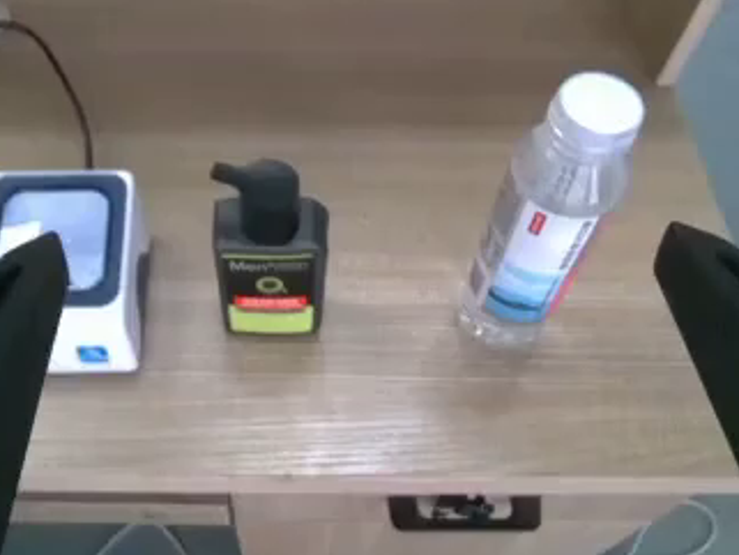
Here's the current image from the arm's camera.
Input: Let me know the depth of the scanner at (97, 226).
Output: 452 millimeters.
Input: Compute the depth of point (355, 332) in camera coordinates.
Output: 506 millimeters.
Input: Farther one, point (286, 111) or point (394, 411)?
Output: Point (286, 111).
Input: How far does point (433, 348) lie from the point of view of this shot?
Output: 506 millimeters.
